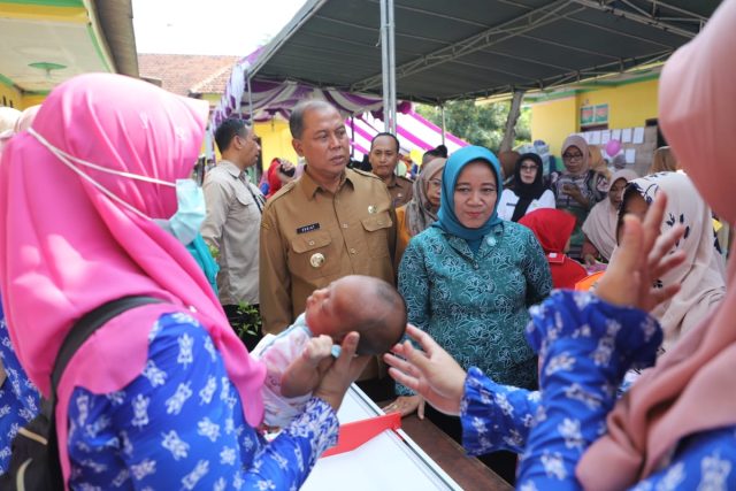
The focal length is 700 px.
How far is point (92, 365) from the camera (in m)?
0.930
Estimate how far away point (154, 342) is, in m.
0.942
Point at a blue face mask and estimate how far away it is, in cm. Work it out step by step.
Location: (186, 212)
Edges: (179, 240), (193, 181)
Size in pixels = √((193 − 179)² + (240 − 181)²) = 61 px
True size ≈ 9.4 cm
Depth = focal length × true size / size in pixels = 700 × 9.4 / 61 = 107.9 cm
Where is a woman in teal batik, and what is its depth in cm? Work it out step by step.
Location: (474, 284)
Edges: (469, 146), (492, 468)
Size in pixels = √((492 − 469)² + (468 − 146)²) = 323 px
True size ≈ 85.5 cm
Depth = focal length × true size / size in pixels = 700 × 85.5 / 323 = 185.3 cm
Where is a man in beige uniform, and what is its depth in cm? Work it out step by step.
Location: (322, 222)
Edges: (288, 325), (336, 109)
Size in pixels = √((336 − 288)² + (325 − 109)²) = 221 px
True size ≈ 70.1 cm
Depth = focal length × true size / size in pixels = 700 × 70.1 / 221 = 222.0 cm
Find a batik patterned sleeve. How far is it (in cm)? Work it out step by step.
Location: (414, 292)
Edges: (411, 394), (416, 236)
Size in pixels = √((416 − 411)² + (394 − 236)²) = 158 px
True size ≈ 42.5 cm
Depth = focal length × true size / size in pixels = 700 × 42.5 / 158 = 188.3 cm
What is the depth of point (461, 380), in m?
1.205
